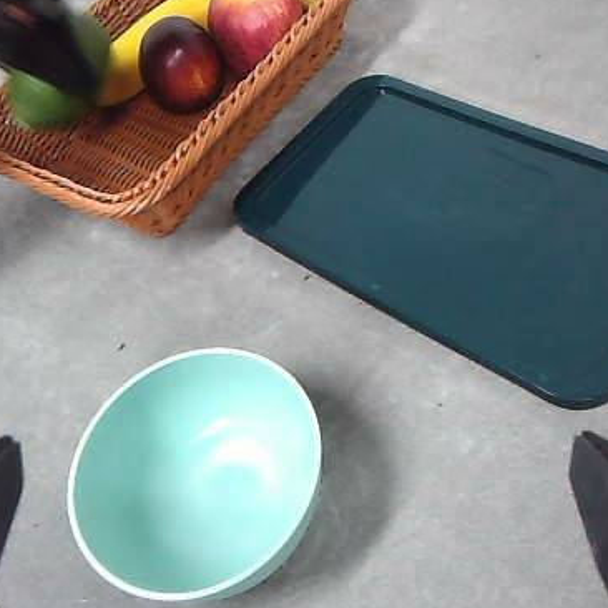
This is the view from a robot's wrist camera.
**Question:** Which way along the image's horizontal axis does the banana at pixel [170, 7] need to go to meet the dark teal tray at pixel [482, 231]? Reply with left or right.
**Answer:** Right.

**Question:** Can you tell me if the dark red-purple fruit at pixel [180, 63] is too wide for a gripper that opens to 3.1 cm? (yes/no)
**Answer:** Yes.

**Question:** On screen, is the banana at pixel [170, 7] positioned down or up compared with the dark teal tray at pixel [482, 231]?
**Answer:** Up.

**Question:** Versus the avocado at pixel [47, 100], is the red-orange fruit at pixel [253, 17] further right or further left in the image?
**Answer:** Right.

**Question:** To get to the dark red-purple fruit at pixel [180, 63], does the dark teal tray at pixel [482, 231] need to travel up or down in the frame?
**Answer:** Up.

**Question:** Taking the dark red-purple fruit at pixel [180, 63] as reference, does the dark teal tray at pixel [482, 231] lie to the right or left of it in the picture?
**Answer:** Right.

